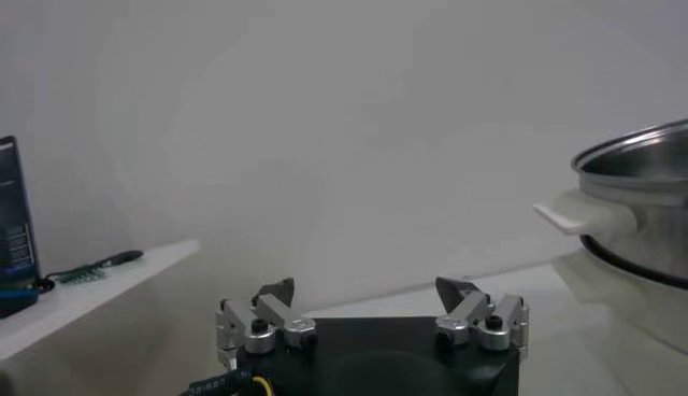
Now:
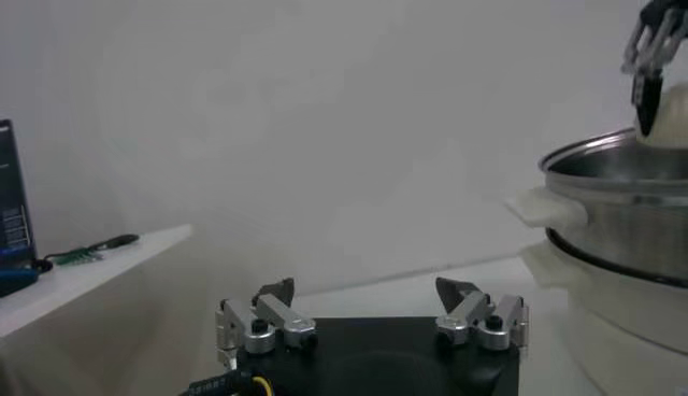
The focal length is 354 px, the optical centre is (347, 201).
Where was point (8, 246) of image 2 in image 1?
[11, 265]
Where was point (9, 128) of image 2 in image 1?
[13, 145]
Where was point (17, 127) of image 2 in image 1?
[20, 143]
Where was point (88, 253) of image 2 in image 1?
[92, 271]
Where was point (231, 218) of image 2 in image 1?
[239, 231]
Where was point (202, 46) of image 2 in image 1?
[206, 55]
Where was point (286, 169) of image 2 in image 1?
[294, 178]
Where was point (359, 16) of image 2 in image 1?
[367, 18]
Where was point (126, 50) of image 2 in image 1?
[129, 61]
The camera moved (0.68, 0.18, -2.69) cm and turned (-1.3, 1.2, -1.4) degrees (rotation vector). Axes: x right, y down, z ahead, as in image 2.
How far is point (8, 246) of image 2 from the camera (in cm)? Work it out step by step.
Match in image 1: (11, 265)
Lens distortion: small
Without the rotation = (11, 265) rotated by (1.3, -1.2, 1.4) degrees = (-4, 250)
Shift in x = -4 - 8 = -12 px
Pixels from centre = -4 - 347 = -351 px
Depth = (focal length * move right - pixels from centre * move ahead) / shift = (354 * 0.68 - (-351) * (-2.69)) / (-12) = (240.72 - 944.19) / (-12) = -703.47 / (-12) = 58.6 cm
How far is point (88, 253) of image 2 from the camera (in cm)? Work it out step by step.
Match in image 1: (92, 271)
Lens distortion: small
Without the rotation = (92, 271) rotated by (1.3, -1.2, 1.4) degrees = (80, 257)
Shift in x = 80 - 88 = -8 px, too small to triangulate
Depth ≈ 55.2 cm
